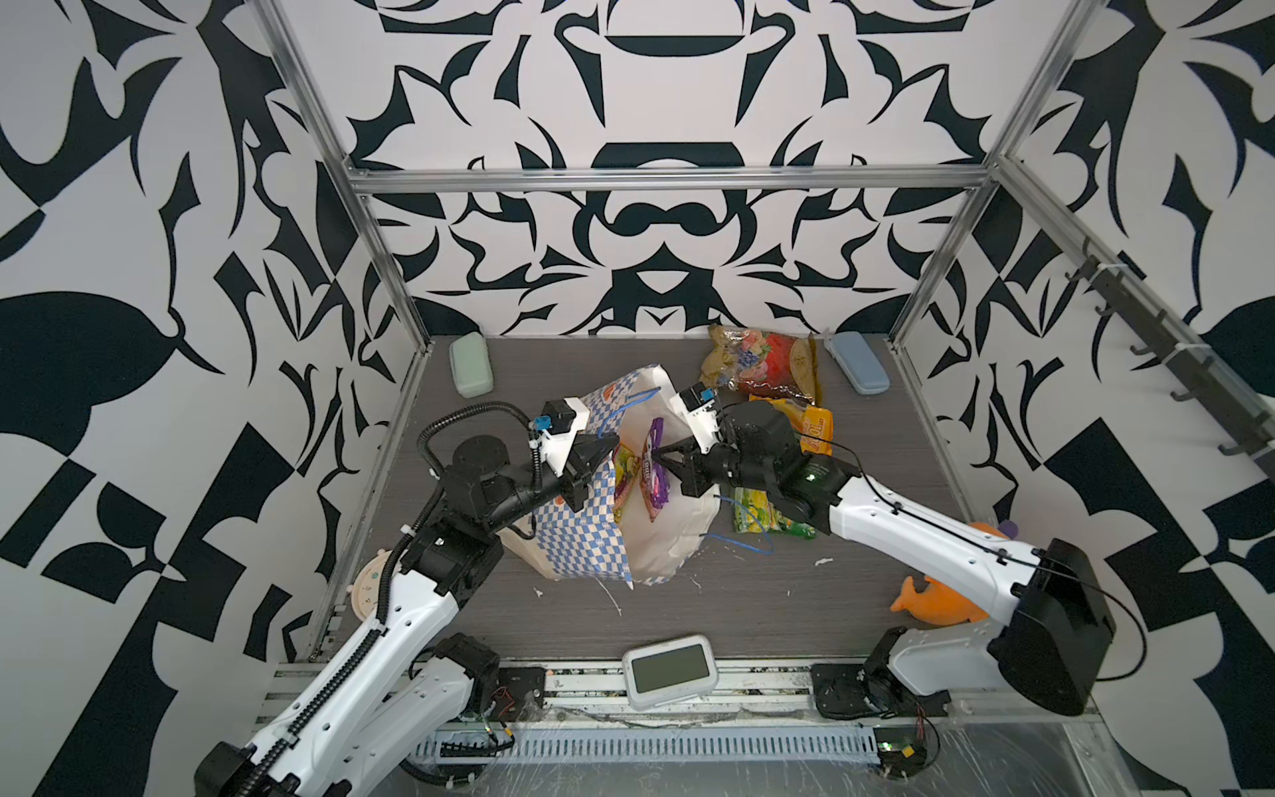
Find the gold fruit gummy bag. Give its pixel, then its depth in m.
(735, 358), 1.142 m
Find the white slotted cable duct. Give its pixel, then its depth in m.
(616, 744), 0.717 m
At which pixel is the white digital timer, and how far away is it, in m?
(657, 675), 0.735 m
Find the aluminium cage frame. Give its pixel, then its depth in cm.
(983, 177), 93.8 cm
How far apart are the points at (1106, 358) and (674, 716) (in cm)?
82.4
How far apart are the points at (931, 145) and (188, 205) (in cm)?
115.9
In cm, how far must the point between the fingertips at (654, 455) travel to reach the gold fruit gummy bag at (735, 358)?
45.7
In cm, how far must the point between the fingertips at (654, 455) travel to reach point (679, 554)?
15.2
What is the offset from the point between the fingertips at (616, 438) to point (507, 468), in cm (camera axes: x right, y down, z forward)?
-10.6, 1.6, -16.2
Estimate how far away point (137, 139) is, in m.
0.568
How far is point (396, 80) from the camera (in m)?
0.834
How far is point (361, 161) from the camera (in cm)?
94.4
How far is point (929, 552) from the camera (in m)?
0.486
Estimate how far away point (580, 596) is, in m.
0.850
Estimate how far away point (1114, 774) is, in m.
0.702
